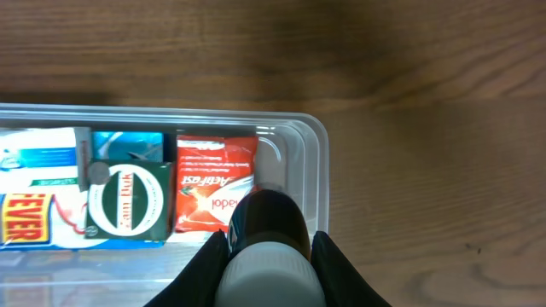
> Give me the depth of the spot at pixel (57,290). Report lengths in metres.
approx. 0.262 m
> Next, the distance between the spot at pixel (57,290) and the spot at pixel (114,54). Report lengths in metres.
approx. 0.232 m
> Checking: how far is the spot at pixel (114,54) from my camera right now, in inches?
approx. 10.3 in
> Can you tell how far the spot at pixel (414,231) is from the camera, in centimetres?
approx. 29.9 cm
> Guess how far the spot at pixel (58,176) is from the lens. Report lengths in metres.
approx. 0.201 m
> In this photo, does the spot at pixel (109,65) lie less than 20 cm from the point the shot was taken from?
no
